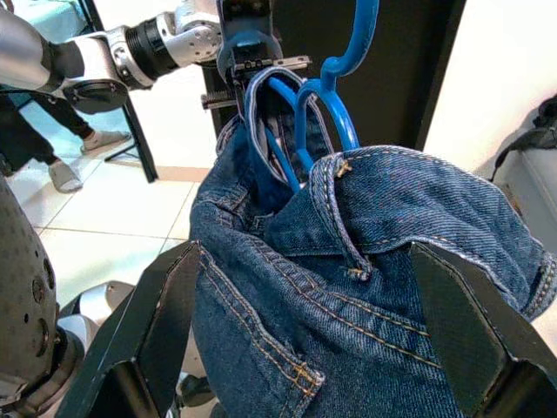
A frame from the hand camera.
how far away is the surface at x=411, y=348 from the surface at x=501, y=171
Tell me briefly.
Answer: The real-world distance between the surface at x=501, y=171 and the surface at x=411, y=348 is approximately 110.8 centimetres.
What's the z-distance of the surface at x=88, y=296 from the camera? Tell me briefly.
Answer: The camera is separated from the surface at x=88, y=296 by 38.1 centimetres.
Please report the distance between the lens and the surface at x=214, y=347. Tell me briefly.
Answer: The surface at x=214, y=347 is at a depth of 17.0 centimetres.
How far into the scene is the surface at x=501, y=171, counting from the camera? Tell me briefly.
Answer: The surface at x=501, y=171 appears at a camera distance of 101.9 centimetres.
Give the depth of the surface at x=227, y=334 relative to the camera. Tell me briefly.
Answer: The camera is separated from the surface at x=227, y=334 by 16.4 centimetres.
